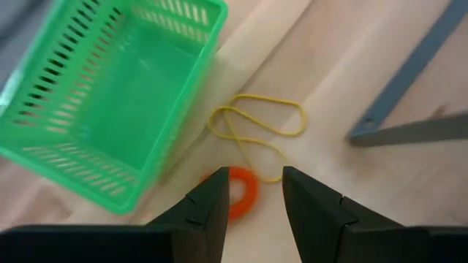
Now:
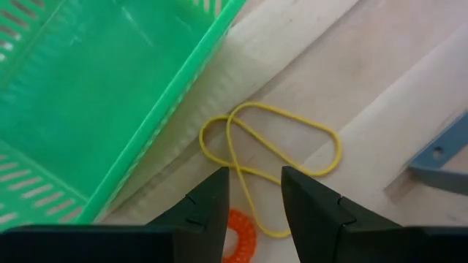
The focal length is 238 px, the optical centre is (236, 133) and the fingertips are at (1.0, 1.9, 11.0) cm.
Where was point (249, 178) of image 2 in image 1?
[246, 144]
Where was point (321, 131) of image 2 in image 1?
[290, 105]
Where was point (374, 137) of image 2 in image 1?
[328, 105]
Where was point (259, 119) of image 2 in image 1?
[247, 104]
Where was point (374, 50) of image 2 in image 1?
[318, 45]
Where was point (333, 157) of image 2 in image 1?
[301, 122]
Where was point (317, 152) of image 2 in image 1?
[289, 120]
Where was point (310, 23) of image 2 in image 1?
[270, 35]
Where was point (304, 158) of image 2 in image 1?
[281, 126]
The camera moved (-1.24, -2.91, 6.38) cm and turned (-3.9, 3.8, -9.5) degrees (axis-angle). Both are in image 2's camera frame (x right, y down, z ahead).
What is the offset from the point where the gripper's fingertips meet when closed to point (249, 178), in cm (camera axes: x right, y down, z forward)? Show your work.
Match in image 1: (246, 144)
Lens distortion: small
Without the rotation = (246, 144) rotated by (3.9, -3.8, 9.5) degrees = (230, 128)
Shift in y = 128 - 178 = -50 px
Pixels from centre = 128 - 133 = -5 px
Depth = (focal length · move down - pixels from centre · move ahead) / shift = (238 · (-2.91) - (-5) · 6.38) / (-50) = (-692.58 - (-31.9)) / (-50) = -660.68 / (-50) = 13.2 cm
Right of the camera = (x - centre x) · depth / focal length = (249 - 236) · 13.2 / 238 = 0.7 cm
Down from the camera = (y - centre y) · depth / focal length = (178 - 133) · 13.2 / 238 = 2.5 cm
Offset = (right, down, depth) - fingertips = (0.7, 2.5, 13.2) - (1.0, 1.9, 11.0) = (-0.3, 0.6, 2.2) cm
Is that point where the fingertips would close? no
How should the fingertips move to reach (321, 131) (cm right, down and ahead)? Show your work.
Match in image 1: (290, 105)
Lens distortion: small
Without the rotation = (290, 105) rotated by (3.9, -3.8, 9.5) degrees = (279, 97)
Shift in x = 279 - 321 = -42 px
Pixels from centre = 279 - 236 = 43 px
Depth = (focal length · move right - pixels from centre · move ahead) / shift = (238 · (-1.24) - 43 · 6.38) / (-42) = (-295.12 - 274.34) / (-42) = -569.46 / (-42) = 13.6 cm
Right of the camera = (x - centre x) · depth / focal length = (321 - 236) · 13.6 / 238 = 4.9 cm
Down from the camera = (y - centre y) · depth / focal length = (131 - 133) · 13.6 / 238 = -0.1 cm
Offset = (right, down, depth) - fingertips = (4.9, -0.1, 13.6) - (1.0, 1.9, 11.0) = (3.9, -2.0, 2.6) cm
Is that point where the fingertips would close? no
